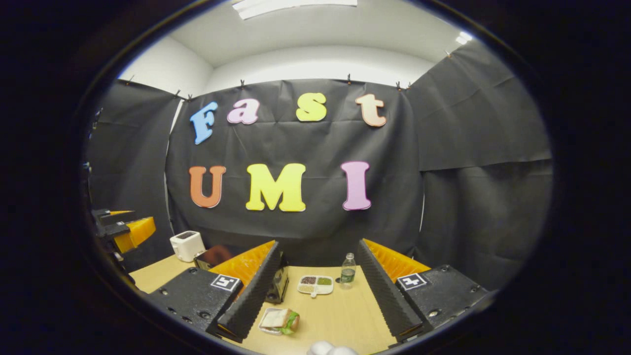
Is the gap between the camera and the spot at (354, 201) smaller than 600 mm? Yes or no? No
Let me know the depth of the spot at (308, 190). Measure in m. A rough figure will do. 0.88 m
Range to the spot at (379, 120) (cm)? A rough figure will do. 89 cm
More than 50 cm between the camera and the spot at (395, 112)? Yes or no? Yes
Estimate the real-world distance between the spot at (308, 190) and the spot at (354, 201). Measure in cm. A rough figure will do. 27 cm
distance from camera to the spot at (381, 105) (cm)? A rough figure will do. 90 cm
